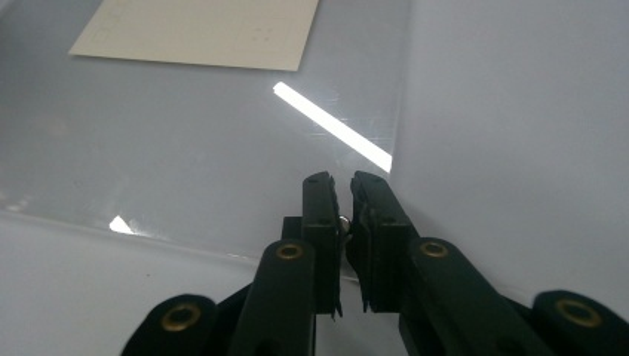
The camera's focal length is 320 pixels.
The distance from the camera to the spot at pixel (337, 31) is 0.16 meters.
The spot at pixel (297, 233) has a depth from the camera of 0.08 meters.
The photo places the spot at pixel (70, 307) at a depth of 0.12 meters.
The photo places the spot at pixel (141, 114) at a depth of 0.16 meters.
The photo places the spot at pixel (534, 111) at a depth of 0.13 meters.
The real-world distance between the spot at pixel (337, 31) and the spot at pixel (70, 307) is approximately 0.17 meters.
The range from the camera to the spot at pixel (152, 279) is 0.12 meters.
